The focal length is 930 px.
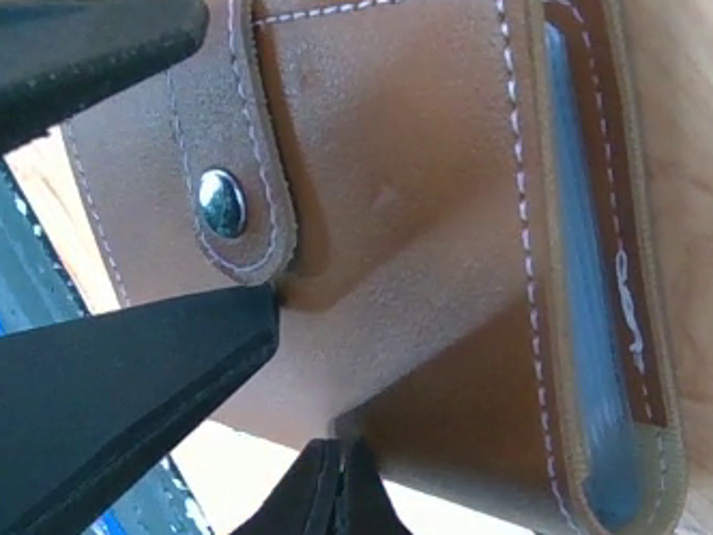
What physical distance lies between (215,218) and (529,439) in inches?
2.17

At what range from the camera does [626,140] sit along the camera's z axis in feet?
0.348

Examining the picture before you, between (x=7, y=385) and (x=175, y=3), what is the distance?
0.059 m

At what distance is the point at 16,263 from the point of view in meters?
0.270

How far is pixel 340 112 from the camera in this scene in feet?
0.371

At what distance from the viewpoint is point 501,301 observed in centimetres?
10.4

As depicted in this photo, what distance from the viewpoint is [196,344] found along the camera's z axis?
5.04 inches

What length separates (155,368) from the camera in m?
0.126

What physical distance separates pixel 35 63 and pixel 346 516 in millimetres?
59

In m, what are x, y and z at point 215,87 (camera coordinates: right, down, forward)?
(-0.019, -0.024, 0.126)

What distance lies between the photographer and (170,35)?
105 millimetres

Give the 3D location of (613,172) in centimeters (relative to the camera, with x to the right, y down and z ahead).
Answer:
(3.0, -1.1, 10.9)

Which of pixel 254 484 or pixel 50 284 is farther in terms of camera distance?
pixel 50 284

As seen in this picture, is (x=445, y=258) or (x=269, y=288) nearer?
(x=445, y=258)

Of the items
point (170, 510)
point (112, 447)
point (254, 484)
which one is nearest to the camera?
point (112, 447)

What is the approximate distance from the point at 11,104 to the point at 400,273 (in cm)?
4.8

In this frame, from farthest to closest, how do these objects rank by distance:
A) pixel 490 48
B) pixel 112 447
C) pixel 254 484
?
1. pixel 254 484
2. pixel 112 447
3. pixel 490 48

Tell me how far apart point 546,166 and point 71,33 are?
0.052 m

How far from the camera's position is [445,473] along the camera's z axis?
12.2 cm

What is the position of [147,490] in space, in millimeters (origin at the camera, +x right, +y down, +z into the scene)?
(-60, 65, 264)

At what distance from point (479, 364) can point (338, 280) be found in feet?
0.081

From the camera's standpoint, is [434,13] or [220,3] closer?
[434,13]

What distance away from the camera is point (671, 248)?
0.361ft
